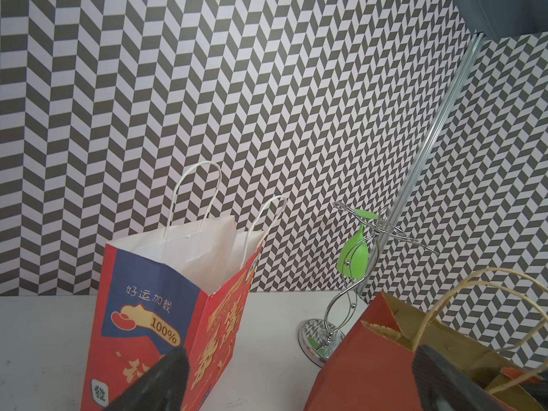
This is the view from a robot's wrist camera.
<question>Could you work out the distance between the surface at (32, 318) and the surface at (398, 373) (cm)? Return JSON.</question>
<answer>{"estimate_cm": 55.7}</answer>
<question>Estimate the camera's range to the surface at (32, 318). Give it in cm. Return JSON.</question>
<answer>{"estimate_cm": 39.6}</answer>
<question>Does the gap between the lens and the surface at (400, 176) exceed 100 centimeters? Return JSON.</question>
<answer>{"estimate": false}</answer>
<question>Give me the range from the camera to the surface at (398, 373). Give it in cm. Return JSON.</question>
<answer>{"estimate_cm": 24.3}</answer>
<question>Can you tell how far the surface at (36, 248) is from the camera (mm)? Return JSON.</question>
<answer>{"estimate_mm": 414}</answer>
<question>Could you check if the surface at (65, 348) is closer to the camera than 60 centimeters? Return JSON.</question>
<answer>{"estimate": true}</answer>
